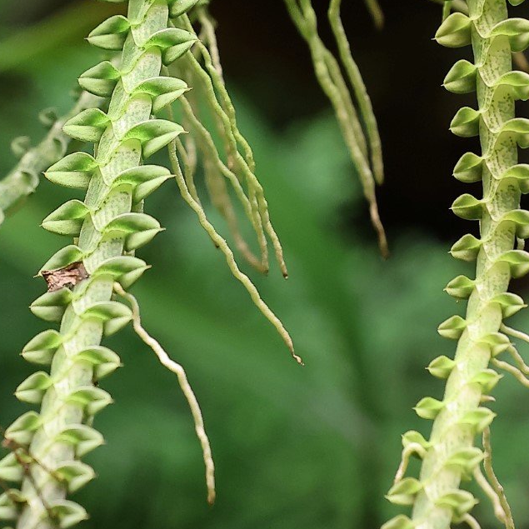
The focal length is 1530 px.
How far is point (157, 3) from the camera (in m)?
0.24
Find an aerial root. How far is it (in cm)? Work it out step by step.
Location: (219, 241)
Opposite edges: (168, 150), (296, 361)
Span in the image = √((296 − 168)² + (361 − 150)²) = 247 px
Real span ≈ 4.0 cm
Distance = focal length × real span / span in the image = 1530 × 4.0 / 247 = 24.8 cm
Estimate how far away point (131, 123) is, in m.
0.24
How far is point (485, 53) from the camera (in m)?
0.24
